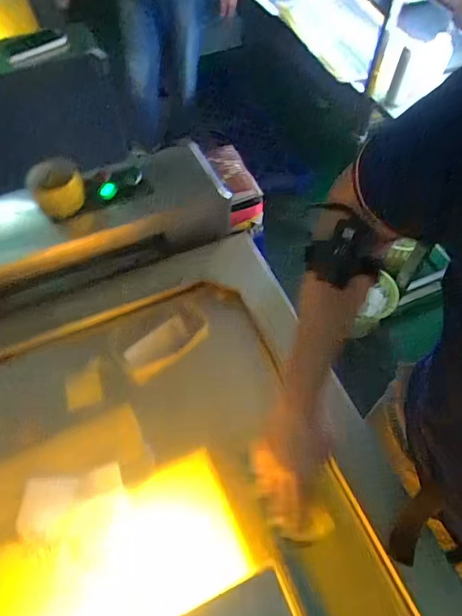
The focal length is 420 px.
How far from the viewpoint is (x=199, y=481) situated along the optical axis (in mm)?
753

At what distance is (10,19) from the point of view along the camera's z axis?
1433 mm

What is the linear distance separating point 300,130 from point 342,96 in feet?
0.571

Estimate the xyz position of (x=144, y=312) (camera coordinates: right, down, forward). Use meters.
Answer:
(-0.160, 0.008, 0.769)

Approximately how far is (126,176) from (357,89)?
102.6cm

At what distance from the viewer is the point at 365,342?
0.525 m

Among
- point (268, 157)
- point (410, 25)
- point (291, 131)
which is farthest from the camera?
point (268, 157)

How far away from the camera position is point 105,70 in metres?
1.075

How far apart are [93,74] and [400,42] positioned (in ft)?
2.849

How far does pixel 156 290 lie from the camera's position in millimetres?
809

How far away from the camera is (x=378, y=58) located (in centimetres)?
127.3

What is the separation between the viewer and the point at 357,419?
0.528 meters

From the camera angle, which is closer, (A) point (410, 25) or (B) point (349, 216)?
(B) point (349, 216)

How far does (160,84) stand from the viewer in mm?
1965

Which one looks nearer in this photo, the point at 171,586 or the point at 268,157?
the point at 171,586

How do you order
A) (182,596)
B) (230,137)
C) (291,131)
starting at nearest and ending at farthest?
(182,596) < (291,131) < (230,137)

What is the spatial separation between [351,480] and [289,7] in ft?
5.899

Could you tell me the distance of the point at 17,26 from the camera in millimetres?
1462

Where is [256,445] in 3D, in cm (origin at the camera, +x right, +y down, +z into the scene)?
(3.5, 18.7, 56.5)

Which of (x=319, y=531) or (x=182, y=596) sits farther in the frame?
(x=182, y=596)

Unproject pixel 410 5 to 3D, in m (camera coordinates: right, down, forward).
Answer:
(0.510, -0.859, 1.183)

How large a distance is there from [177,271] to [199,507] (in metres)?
0.426

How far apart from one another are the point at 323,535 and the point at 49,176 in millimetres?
690
